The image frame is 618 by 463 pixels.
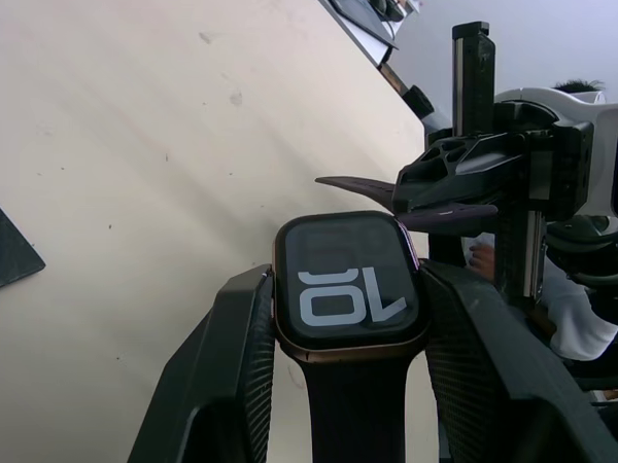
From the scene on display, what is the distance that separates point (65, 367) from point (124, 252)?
1.93 inches

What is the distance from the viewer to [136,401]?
0.439ft

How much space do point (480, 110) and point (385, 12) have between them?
1031 millimetres

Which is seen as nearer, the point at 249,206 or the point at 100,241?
the point at 100,241

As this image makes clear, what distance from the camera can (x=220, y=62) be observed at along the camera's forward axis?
299 mm

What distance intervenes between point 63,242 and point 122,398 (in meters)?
0.059

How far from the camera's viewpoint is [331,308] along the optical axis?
0.295ft

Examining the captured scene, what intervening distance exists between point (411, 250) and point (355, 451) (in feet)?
0.159

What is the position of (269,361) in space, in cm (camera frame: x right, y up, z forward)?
(-0.9, -2.7, 8.5)

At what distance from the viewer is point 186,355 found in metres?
0.067

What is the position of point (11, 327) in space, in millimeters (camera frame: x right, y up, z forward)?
(-89, -29, 121)

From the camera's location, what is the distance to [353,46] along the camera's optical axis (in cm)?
65.2

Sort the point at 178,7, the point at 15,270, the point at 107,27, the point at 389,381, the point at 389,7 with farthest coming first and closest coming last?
1. the point at 389,7
2. the point at 178,7
3. the point at 107,27
4. the point at 15,270
5. the point at 389,381

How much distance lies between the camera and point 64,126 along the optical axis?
0.173 meters

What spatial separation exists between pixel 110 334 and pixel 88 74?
0.435 ft

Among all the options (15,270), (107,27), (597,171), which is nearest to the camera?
(15,270)

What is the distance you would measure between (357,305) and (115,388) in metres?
0.091

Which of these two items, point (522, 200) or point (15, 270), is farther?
point (522, 200)

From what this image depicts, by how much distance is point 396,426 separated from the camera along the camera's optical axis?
0.292 ft

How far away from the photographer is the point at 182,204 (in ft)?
0.647

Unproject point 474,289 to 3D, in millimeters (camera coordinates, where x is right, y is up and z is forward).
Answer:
(31, -11, 76)

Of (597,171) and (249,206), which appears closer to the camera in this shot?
(597,171)

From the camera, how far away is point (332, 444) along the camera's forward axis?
0.298 feet
